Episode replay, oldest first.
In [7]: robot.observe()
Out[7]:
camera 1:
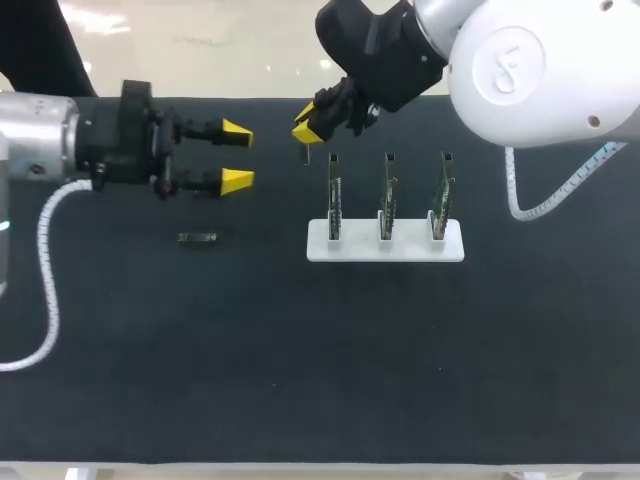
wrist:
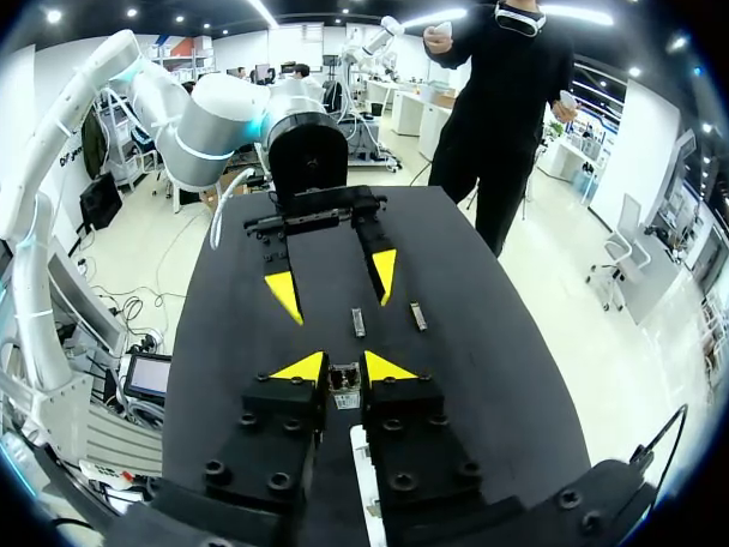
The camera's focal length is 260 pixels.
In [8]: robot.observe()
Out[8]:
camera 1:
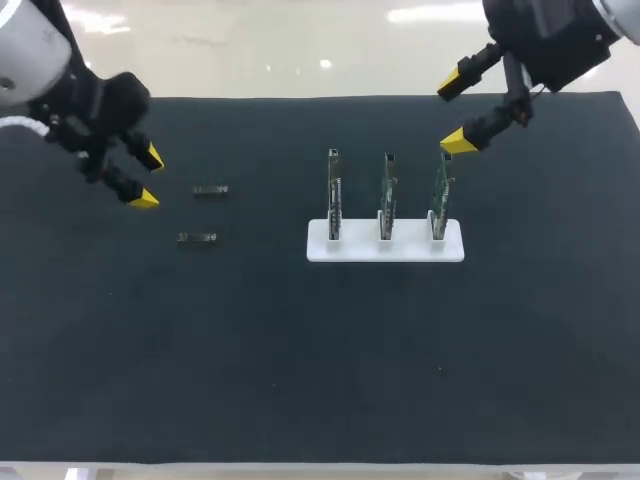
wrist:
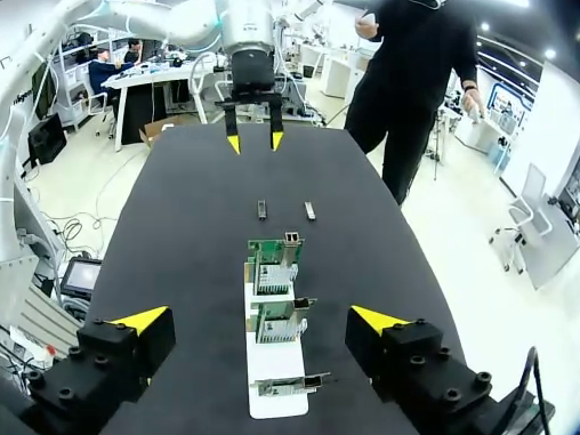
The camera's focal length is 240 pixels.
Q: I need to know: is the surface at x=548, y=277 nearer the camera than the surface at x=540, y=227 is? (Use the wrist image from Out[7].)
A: Yes.
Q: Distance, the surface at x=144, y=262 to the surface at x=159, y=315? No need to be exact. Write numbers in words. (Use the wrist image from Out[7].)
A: Sixty-three centimetres.
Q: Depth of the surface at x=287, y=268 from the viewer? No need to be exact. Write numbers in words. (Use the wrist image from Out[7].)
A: Nineteen centimetres.
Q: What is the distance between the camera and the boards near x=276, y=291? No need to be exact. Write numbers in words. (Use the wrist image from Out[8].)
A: Thirty-five centimetres.
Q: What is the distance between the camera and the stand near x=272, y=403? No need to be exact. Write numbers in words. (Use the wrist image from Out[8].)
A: Twenty-five centimetres.
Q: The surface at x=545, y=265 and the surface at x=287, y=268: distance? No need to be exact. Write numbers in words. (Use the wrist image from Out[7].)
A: Two hundred twenty centimetres.
